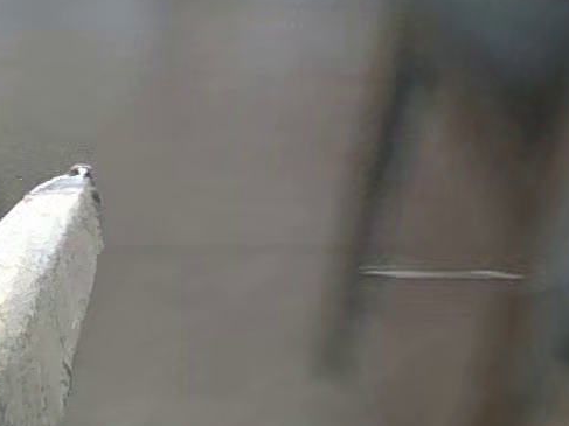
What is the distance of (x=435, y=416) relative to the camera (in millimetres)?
985

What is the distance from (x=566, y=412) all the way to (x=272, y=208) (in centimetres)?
56.8

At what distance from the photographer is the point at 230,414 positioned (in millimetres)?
960

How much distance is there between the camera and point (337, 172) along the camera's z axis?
4.567 ft

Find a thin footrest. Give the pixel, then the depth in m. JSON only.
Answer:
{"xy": [442, 274], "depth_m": 1.200}

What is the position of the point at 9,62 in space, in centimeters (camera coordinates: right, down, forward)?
(-55.6, -30.6, 158.4)

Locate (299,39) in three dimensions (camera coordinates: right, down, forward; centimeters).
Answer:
(3.9, -40.8, 180.0)

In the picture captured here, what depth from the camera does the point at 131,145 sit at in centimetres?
139.8

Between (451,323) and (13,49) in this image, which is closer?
(451,323)

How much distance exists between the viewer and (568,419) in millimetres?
1000

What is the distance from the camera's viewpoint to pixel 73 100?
149.8cm

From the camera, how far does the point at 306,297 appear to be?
1.137 meters

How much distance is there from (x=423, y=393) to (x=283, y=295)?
0.842 feet

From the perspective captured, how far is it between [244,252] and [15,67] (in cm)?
70.9

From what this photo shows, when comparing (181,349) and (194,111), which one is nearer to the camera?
(181,349)

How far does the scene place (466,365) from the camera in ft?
3.490

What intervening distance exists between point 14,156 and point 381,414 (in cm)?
78.2
